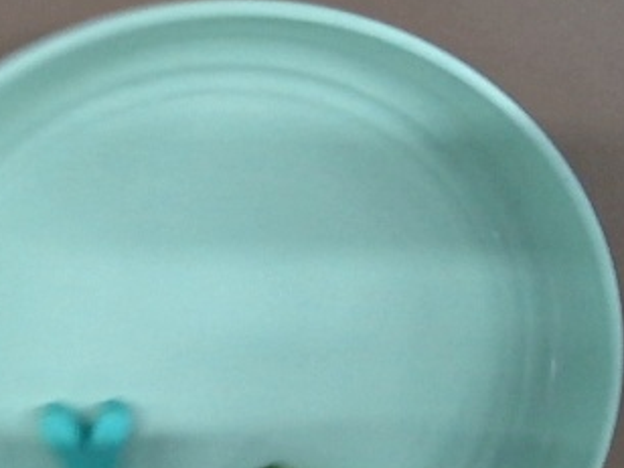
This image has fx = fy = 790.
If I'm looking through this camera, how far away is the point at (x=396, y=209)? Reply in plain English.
8.0 in, roughly.
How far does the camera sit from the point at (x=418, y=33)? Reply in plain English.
The camera is 7.9 in from the point at (x=418, y=33).
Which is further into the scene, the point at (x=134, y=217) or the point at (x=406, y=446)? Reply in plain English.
the point at (x=406, y=446)
